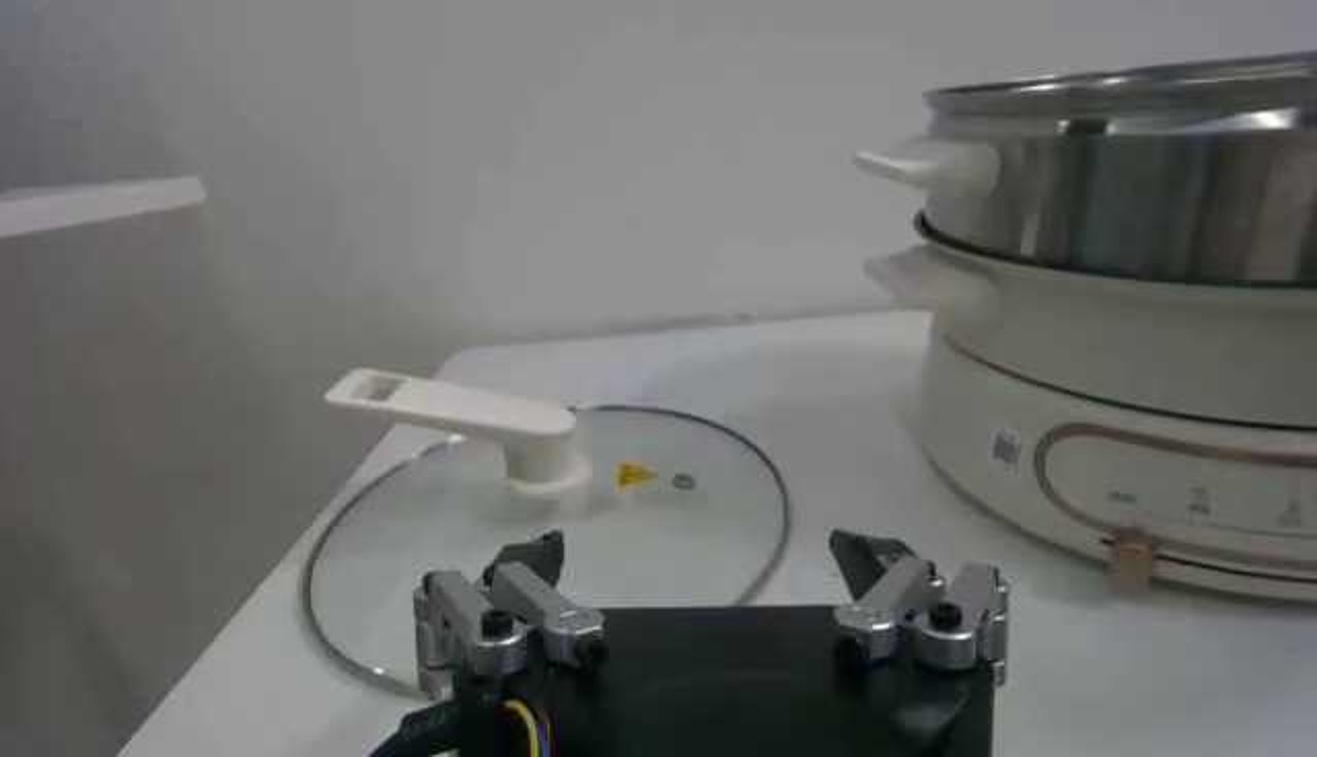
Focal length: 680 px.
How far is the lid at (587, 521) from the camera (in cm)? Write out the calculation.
Actual size ≈ 28.3 cm
Edges: (303, 602), (774, 469)
Apparent size = √((774 − 303)² + (602 − 469)²) = 489 px
Distance from the camera = focal length × actual size / apparent size = 680 × 28.3 / 489 = 39.4 cm
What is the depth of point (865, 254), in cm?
69.9
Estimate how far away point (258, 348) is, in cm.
74.2
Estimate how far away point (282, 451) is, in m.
0.79
